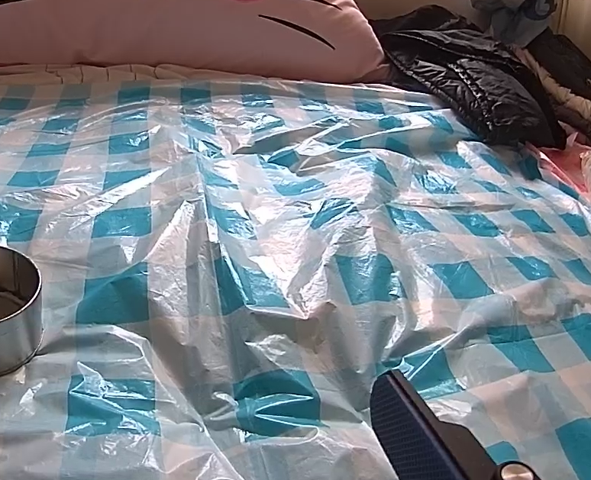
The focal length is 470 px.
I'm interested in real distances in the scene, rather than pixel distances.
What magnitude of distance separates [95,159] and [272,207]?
23.9 cm

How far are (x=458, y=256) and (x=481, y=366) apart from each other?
172 mm

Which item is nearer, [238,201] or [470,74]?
[238,201]

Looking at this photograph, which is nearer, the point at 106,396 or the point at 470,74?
the point at 106,396

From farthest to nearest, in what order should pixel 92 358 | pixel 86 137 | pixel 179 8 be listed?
pixel 179 8
pixel 86 137
pixel 92 358

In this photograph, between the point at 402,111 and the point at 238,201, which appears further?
the point at 402,111

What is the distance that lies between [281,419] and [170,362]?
8.7cm

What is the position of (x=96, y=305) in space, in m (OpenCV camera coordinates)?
(-0.149, 0.050, 0.330)

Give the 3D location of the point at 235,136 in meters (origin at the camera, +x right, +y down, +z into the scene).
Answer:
(-0.089, -0.159, 0.712)

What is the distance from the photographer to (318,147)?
0.68 metres

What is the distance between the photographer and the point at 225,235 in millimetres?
413

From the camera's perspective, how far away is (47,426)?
231 mm

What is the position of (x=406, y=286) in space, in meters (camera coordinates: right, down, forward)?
(0.100, 0.040, 0.409)

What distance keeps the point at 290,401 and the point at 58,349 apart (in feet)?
0.54

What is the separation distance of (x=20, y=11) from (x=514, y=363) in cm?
99.2

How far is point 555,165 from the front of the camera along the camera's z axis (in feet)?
2.67

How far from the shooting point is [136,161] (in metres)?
0.56

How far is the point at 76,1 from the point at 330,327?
0.83 meters

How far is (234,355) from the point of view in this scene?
1.042ft

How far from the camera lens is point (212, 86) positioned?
0.84m

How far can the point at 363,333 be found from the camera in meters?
0.35

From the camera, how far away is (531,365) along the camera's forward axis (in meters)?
0.35

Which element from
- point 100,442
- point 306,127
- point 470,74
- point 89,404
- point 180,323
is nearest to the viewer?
point 100,442
